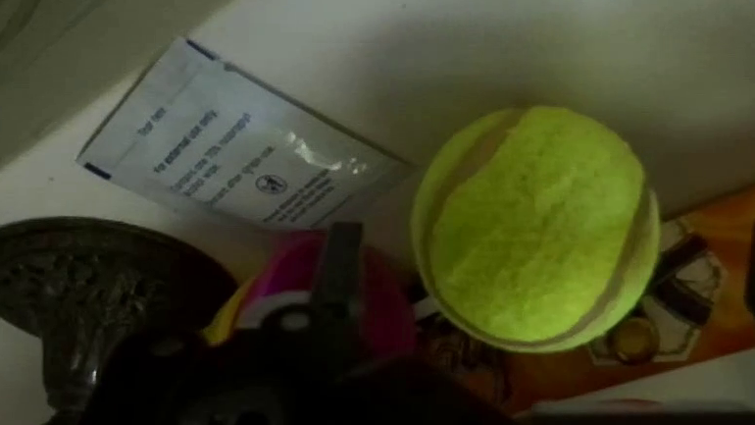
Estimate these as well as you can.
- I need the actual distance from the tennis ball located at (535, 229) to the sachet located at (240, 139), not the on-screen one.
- 8.9 cm.
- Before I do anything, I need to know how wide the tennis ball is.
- 6.1 cm.
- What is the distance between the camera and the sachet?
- 20.4 cm.
